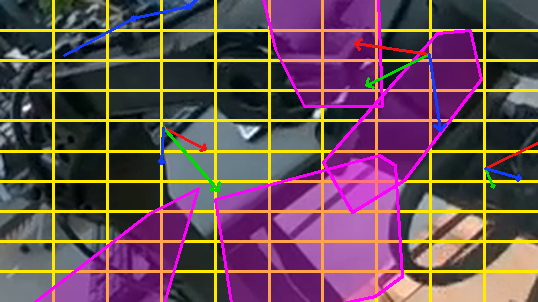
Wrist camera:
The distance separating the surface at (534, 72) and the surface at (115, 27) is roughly 10 in.
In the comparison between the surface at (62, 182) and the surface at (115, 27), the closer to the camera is the surface at (115, 27).
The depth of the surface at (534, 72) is 9 in.
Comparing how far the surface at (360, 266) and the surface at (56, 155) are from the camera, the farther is the surface at (360, 266).
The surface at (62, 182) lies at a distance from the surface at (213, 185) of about 23 in.
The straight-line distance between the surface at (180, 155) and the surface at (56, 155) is 31 in.
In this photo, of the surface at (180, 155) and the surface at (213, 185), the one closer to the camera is the surface at (213, 185).
